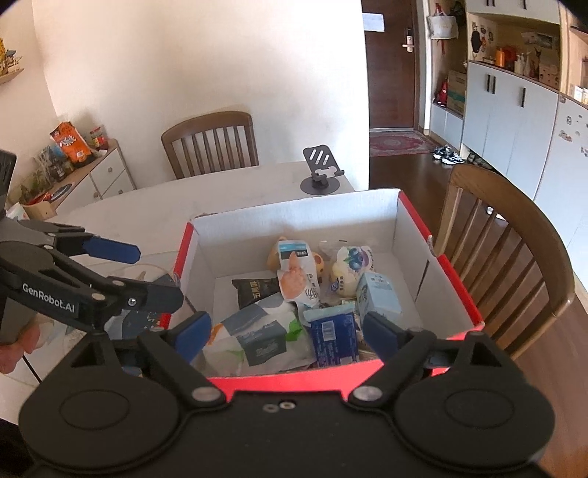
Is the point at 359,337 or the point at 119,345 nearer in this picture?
the point at 119,345

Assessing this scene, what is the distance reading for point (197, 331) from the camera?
0.113m

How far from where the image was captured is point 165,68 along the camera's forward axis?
0.949 metres

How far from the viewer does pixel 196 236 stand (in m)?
0.340

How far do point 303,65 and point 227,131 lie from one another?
471 millimetres

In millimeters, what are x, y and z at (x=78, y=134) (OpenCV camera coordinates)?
(-950, -530, 885)

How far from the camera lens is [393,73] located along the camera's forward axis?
2285 mm

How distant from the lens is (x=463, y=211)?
5.314 feet

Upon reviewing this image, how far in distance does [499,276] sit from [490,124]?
1825 millimetres

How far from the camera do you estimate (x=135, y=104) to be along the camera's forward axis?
1037mm

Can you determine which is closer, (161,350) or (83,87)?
(161,350)

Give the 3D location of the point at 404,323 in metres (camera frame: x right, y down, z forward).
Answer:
(0.141, 0.087, 0.304)

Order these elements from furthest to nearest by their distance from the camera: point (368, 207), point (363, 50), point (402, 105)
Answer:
point (402, 105) → point (363, 50) → point (368, 207)

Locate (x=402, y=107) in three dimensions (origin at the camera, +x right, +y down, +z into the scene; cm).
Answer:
(126.8, -160.2, 255.3)

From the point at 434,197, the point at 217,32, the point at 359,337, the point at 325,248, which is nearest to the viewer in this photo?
the point at 359,337

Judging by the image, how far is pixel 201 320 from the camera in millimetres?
117

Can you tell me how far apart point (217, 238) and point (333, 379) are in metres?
0.239

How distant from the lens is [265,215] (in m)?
0.339

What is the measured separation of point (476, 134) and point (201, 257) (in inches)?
95.16

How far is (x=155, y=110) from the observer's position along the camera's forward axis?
1.080 meters

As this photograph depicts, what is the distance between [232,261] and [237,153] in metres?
0.999

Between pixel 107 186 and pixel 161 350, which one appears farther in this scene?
pixel 107 186

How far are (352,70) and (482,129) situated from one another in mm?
1434
